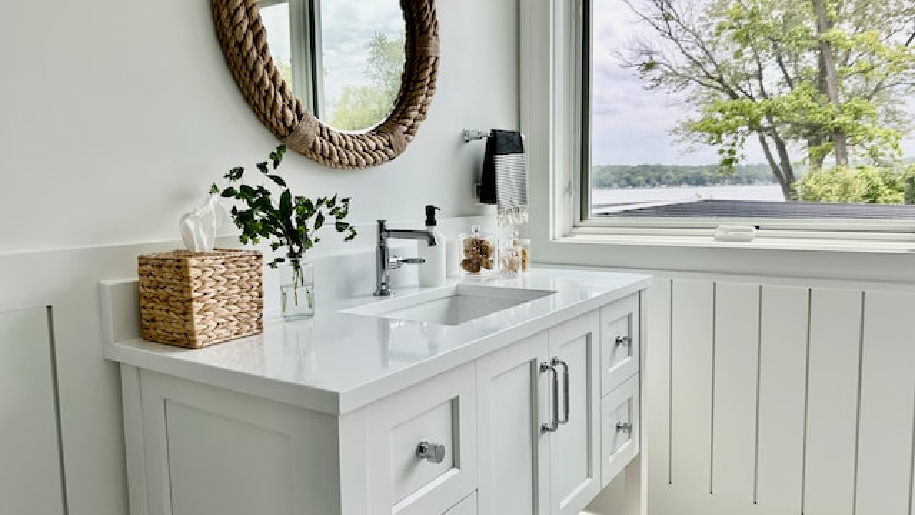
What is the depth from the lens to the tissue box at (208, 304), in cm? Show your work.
Edges: (137, 297), (263, 297)
Real size parallel to the image plane ~ 19.3 cm
Size in the image = 263 - 137 = 126 px
Focal length ~ 690 px
Distance = focal length * real size / size in the image = 690 * 19.3 / 126 = 105.7 cm
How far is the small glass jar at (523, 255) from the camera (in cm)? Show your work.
Edges: (523, 238), (523, 272)
Real size parallel to the image plane ~ 9.1 cm
Size in the image = 272 - 238 = 34 px
Distance = focal length * real size / size in the image = 690 * 9.1 / 34 = 184.7 cm
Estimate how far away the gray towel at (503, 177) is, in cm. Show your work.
Edges: (504, 129), (504, 224)
Real size parallel to the image plane ~ 27.4 cm
Size in the image = 224 - 129 = 95 px
Distance = focal length * real size / size in the image = 690 * 27.4 / 95 = 199.0 cm
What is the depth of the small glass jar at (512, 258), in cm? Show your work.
Edges: (512, 240), (512, 277)
Real size parallel to the image plane ~ 9.8 cm
Size in the image = 277 - 240 = 37 px
Distance = focal length * real size / size in the image = 690 * 9.8 / 37 = 182.8 cm
